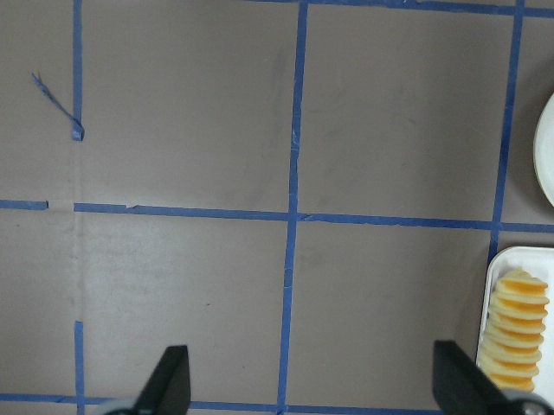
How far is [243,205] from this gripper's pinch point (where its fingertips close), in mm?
312

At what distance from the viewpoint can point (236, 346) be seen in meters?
0.483

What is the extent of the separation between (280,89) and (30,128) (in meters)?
0.280

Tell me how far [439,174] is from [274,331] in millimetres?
266

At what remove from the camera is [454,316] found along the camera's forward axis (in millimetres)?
483

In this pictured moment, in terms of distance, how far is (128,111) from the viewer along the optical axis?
1.462 ft

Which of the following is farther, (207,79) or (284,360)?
(284,360)

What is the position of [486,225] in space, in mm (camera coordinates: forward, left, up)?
(469, -241, -21)

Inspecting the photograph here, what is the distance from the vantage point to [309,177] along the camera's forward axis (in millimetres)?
459

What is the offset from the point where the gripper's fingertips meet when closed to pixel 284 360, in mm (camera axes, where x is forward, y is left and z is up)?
(326, 5, -127)

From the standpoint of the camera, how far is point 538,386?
49.1 cm

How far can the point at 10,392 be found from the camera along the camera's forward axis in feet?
1.594

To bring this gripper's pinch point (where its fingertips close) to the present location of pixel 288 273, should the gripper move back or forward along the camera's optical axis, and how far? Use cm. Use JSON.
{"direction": "forward", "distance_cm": 31.3}

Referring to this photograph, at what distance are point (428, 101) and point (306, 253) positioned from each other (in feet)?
0.720

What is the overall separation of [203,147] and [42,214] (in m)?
0.200

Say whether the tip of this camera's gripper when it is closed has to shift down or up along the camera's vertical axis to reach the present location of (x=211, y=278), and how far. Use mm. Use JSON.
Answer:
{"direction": "down", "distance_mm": 26}

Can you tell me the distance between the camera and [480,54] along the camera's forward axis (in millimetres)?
444

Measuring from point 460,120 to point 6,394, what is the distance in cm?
62.8

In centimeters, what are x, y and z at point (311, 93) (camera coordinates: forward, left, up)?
(44.7, -3.6, 12.6)

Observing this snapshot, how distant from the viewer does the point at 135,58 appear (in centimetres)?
43.9

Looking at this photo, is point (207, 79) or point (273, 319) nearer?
point (207, 79)

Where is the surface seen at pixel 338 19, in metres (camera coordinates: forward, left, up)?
(0.437, -0.064, 0.205)

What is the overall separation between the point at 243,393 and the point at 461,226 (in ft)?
1.080

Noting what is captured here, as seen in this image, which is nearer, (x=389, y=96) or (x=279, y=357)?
(x=389, y=96)

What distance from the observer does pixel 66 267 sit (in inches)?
18.38
